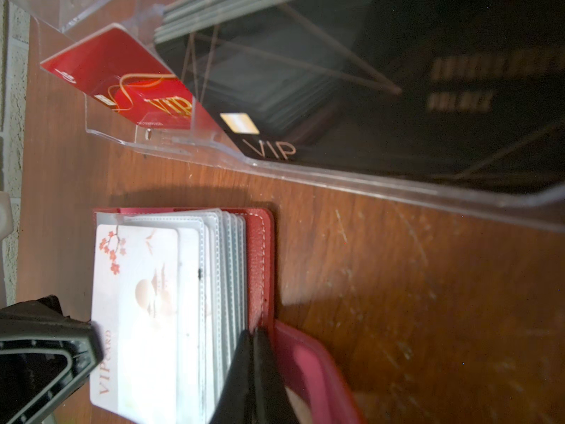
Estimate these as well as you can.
The camera sees pixel (114, 323) at a depth of 10.6 centimeters.
Of pixel (167, 376) and pixel (424, 246), the shallower in depth is pixel (424, 246).
From the look of it, pixel (349, 161) is 6.7 centimeters from the camera.
Along the camera's viewing axis, pixel (373, 248) is 8.0 centimeters out.
The estimated depth of pixel (250, 292) from the camera is 9.4 centimeters.
In camera coordinates, pixel (197, 359) has a depth of 8.9 centimeters.
